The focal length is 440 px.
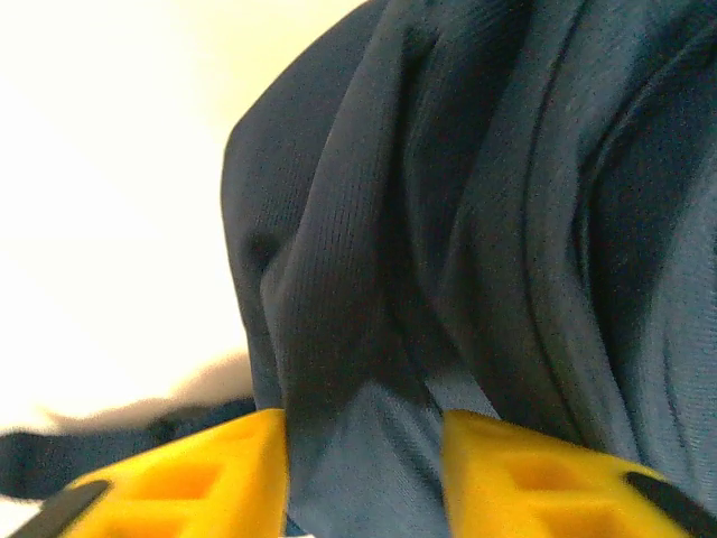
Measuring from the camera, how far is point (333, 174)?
87 millimetres

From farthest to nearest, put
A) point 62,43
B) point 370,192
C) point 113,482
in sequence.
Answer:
point 62,43, point 370,192, point 113,482

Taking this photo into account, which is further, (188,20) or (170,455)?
(188,20)

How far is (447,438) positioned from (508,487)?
27mm

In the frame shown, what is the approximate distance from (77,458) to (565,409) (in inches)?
6.74

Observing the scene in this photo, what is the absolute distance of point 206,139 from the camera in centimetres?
16.2

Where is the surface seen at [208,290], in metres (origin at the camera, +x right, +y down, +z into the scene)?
(-0.058, 0.009, 0.170)

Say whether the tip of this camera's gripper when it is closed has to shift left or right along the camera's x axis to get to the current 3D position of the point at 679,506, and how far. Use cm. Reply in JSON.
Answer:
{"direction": "right", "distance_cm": 3.9}

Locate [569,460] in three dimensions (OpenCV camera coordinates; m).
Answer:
(0.033, 0.030, 0.068)

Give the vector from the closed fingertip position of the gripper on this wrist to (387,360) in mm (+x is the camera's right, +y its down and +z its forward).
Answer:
(5, -14, 5)

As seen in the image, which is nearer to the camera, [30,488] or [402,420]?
[402,420]

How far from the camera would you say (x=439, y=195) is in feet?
0.288

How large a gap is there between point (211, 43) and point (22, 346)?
0.424 feet

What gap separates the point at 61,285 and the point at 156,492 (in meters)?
0.123

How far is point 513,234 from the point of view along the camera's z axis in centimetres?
7.8

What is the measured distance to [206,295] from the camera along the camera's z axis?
170 mm

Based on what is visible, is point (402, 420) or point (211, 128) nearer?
point (402, 420)

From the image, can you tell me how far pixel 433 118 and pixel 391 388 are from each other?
0.193 feet

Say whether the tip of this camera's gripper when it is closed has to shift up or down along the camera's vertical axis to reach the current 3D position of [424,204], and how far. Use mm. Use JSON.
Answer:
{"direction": "up", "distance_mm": 48}

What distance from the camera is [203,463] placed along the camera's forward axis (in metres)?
0.071

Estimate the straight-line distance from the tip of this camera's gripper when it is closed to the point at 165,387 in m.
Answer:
0.110

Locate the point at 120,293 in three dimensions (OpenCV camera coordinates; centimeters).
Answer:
(-8.9, 0.9, 16.3)

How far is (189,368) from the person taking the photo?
0.566 feet

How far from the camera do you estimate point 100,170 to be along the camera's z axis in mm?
155

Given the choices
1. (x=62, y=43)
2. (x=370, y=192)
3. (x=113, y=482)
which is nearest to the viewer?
(x=113, y=482)

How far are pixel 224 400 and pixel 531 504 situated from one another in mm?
145

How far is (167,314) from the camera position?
168mm
